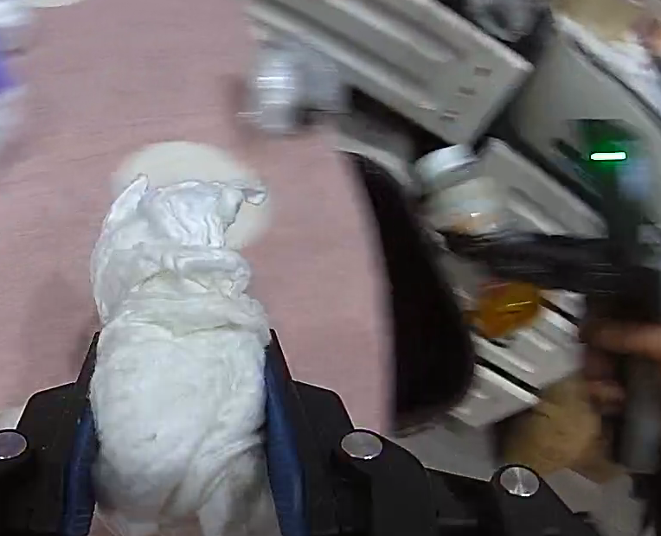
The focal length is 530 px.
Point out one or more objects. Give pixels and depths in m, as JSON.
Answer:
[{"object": "bottle", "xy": [454, 186], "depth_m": 0.367}, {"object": "black bin", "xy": [420, 298], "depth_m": 0.571}, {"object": "crumpled white tissue wad", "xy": [177, 324], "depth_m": 0.105}]

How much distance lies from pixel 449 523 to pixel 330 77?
253mm

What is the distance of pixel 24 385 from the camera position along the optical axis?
16.0 cm

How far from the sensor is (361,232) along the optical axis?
0.916 ft

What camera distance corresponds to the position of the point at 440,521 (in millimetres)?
75

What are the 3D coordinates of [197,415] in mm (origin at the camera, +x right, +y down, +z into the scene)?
(-23, 28, 94)

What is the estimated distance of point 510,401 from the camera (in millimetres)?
962

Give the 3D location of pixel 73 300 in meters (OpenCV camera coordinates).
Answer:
(-0.097, 0.014, 0.186)

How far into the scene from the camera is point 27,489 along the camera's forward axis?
65mm

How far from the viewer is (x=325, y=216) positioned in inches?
10.78

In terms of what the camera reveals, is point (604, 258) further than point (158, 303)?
Yes

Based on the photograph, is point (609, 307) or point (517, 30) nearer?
point (609, 307)

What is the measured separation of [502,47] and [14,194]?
525 mm

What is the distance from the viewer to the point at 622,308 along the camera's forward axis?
0.901 ft

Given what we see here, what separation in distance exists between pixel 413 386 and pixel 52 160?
0.459 meters

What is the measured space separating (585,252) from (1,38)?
0.336 meters

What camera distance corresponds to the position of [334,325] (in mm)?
240

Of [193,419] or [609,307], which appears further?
[609,307]
